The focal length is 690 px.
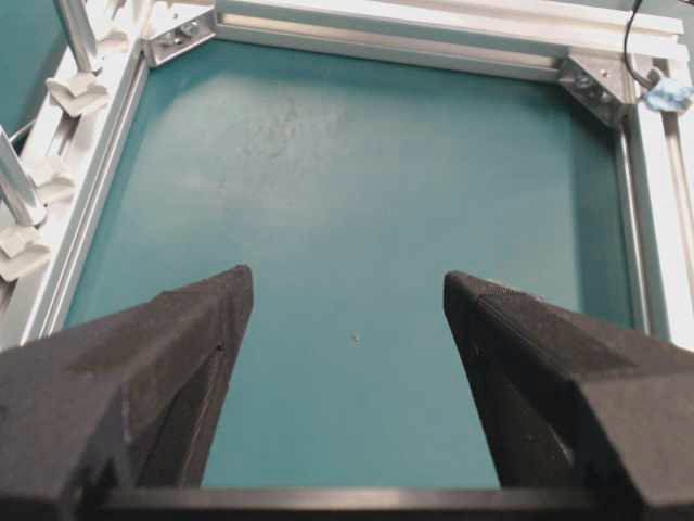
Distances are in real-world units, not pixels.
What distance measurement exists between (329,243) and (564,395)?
0.22m

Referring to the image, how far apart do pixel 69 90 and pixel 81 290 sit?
3.33 inches

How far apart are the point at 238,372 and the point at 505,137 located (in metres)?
0.18

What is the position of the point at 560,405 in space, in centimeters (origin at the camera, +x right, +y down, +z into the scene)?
(3.1, 2.1, 9.5)

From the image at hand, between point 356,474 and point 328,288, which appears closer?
point 356,474

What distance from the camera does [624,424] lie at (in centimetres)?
8.6

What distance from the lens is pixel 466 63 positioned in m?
0.36

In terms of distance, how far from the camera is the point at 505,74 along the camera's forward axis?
14.23 inches

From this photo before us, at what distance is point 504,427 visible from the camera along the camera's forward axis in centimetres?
12.9

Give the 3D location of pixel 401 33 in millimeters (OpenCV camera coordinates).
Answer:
(34, -113, 349)

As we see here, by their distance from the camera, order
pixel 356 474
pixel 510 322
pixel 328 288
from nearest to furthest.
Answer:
pixel 510 322
pixel 356 474
pixel 328 288

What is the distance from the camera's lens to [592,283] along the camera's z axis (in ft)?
1.01

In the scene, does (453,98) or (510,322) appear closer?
(510,322)

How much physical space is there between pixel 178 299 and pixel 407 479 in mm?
153

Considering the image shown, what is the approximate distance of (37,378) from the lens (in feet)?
0.30

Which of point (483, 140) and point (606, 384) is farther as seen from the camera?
point (483, 140)

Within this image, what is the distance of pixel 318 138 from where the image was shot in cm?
33.6

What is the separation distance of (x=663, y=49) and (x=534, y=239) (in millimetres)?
122

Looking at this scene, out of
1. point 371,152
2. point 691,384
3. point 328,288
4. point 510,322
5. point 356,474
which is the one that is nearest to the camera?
point 691,384

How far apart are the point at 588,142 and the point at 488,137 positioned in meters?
0.05

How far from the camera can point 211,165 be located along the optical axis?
322 mm

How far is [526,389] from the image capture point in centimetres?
11.0

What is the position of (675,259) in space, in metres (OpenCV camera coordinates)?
(0.141, 0.002, 0.285)
